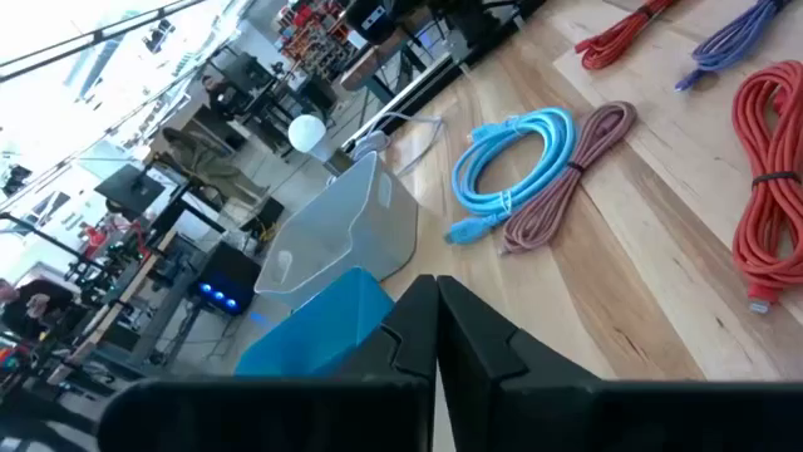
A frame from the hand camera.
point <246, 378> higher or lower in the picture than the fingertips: lower
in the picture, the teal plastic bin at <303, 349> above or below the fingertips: below
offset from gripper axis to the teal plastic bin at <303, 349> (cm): left 11.7, then down 20.7
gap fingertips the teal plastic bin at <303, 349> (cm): 35.1
